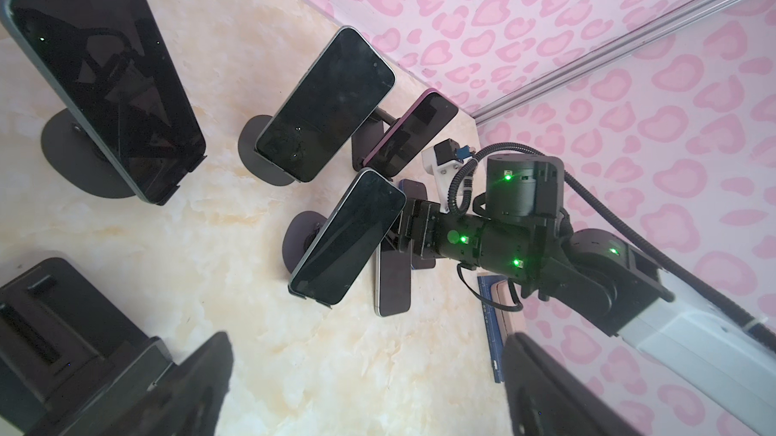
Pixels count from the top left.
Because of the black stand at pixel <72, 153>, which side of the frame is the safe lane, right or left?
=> Right.
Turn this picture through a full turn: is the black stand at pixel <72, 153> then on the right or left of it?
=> Left.
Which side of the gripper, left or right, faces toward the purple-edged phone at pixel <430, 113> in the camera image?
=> Right.
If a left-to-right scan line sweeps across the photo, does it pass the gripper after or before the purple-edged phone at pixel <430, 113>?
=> Before.
